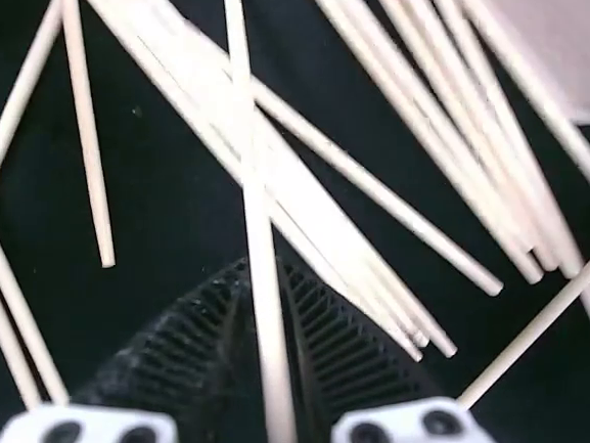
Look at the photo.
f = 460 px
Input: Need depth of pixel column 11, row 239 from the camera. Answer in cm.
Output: 18.4 cm
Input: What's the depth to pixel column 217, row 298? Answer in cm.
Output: 11.4 cm
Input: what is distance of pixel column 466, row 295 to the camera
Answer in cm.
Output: 19.7 cm
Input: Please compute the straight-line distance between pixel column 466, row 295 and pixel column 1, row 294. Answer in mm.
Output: 190 mm
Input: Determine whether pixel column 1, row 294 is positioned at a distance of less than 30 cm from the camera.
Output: yes
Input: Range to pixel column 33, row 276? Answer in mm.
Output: 186 mm
